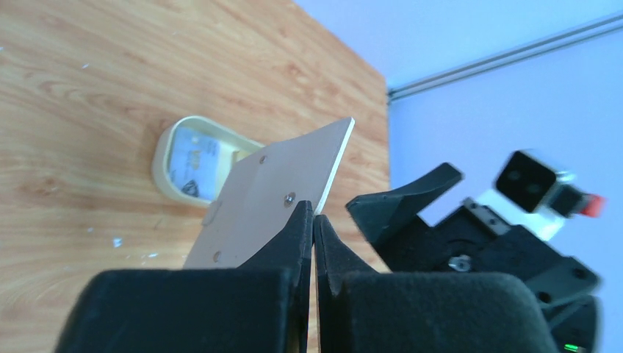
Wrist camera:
### In this picture, how far from the camera is the surface at (291, 207)?
~16.9 centimetres

### In this picture, how far from the camera is the surface at (499, 81)?
~78.1 centimetres

### In this picture, how far from the camera is the surface at (566, 100)?
~68.3 centimetres

### In this picture, how far from the camera is the surface at (441, 187)?
~26.5 centimetres

### In this picture, how far from the camera is the surface at (607, 168)?
~62.0 centimetres

